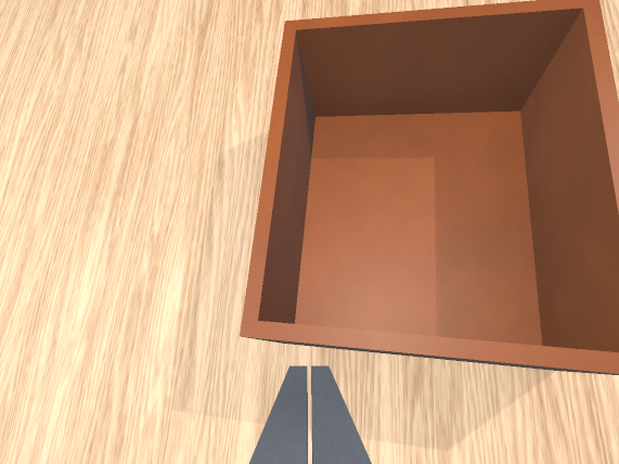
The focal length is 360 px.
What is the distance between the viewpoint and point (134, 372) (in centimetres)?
22.3

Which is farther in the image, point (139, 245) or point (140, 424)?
point (139, 245)

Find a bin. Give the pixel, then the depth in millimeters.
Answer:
[452,191], 226 millimeters

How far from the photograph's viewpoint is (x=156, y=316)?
233mm

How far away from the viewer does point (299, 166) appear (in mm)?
213

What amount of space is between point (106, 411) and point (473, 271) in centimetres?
23.5

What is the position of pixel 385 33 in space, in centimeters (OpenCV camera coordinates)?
(3.9, -10.2, 18.9)

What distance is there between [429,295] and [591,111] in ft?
0.371

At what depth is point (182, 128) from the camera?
0.916 ft

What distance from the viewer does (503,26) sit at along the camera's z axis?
180mm

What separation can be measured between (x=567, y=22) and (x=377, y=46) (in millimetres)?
88

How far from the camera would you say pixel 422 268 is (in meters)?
0.213

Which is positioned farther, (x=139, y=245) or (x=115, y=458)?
(x=139, y=245)

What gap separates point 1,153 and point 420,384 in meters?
0.369

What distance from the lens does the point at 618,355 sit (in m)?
0.122

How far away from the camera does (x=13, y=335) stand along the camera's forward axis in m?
0.245

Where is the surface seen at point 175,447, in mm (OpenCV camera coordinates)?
(-77, 124, 205)
